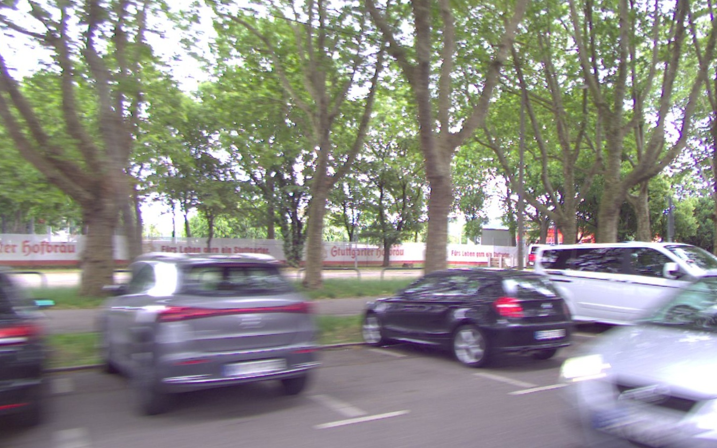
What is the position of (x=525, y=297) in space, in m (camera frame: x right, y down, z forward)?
(2.37, 1.00, 7.47)

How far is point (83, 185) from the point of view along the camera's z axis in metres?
15.5

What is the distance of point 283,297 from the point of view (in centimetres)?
545

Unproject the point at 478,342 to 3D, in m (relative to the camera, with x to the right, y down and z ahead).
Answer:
(1.71, 1.63, 7.44)

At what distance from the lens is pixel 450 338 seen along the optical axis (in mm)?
7934

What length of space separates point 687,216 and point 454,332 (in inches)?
2781

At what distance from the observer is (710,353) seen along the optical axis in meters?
3.84

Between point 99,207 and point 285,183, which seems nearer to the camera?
point 99,207

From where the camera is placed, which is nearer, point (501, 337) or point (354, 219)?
point (501, 337)

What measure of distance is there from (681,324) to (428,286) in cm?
442

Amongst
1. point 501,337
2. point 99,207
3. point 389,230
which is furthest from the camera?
point 389,230

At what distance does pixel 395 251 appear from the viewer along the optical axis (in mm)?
49517

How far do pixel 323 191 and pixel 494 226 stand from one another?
5312cm

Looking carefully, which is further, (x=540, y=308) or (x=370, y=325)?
(x=370, y=325)

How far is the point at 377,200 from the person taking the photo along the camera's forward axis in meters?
53.7

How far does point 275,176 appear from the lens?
4157 cm

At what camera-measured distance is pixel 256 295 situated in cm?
525

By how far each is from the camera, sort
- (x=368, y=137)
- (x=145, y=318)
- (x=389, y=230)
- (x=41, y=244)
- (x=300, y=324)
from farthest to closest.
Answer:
(x=389, y=230), (x=368, y=137), (x=41, y=244), (x=300, y=324), (x=145, y=318)

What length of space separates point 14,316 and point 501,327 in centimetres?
575

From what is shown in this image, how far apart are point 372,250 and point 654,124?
3408 cm

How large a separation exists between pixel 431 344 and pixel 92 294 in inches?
416

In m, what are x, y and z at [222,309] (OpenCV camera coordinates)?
(-1.31, 0.79, 5.01)

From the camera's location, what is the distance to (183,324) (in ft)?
15.9
